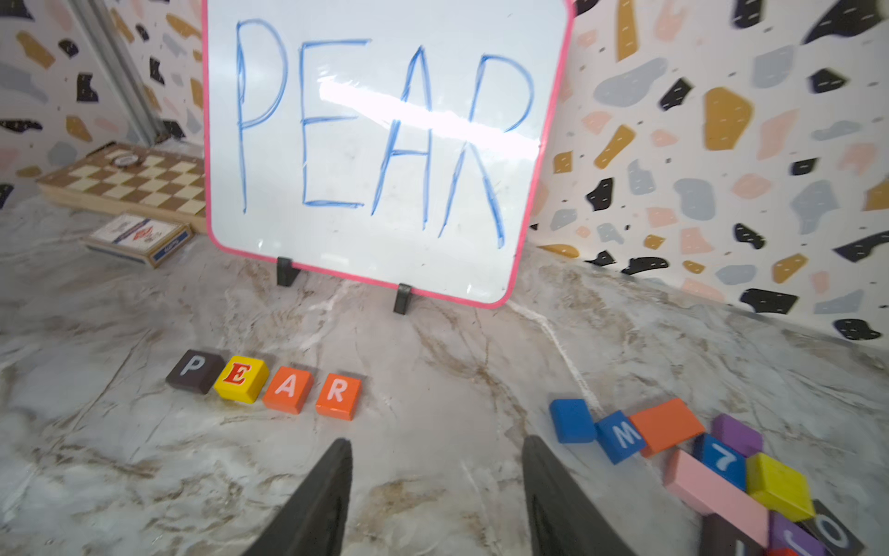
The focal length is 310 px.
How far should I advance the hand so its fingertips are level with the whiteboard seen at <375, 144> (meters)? Approx. 0.272 m.
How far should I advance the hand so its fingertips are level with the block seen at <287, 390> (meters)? Approx. 0.132 m.
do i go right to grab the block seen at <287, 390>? Nope.
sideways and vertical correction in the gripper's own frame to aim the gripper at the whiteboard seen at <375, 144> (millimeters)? Left by 66 mm, up by 58 mm.
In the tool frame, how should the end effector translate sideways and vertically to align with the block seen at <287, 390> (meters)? Left by 0.129 m, down by 0.111 m.
